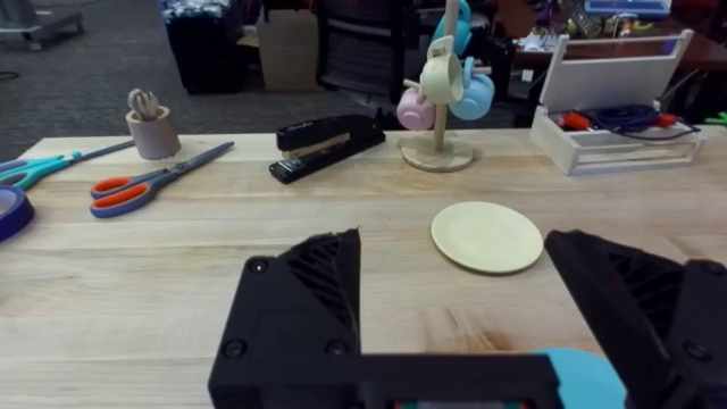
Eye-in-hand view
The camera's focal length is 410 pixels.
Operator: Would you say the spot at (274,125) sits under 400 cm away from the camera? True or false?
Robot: True
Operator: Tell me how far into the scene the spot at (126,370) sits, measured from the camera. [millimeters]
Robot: 325 mm
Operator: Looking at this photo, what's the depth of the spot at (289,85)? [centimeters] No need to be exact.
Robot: 312 cm
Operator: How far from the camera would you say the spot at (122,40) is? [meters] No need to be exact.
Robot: 4.37 m
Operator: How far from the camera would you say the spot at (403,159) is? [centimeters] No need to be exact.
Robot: 59 cm
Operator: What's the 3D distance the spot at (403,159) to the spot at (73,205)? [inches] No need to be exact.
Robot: 17 in
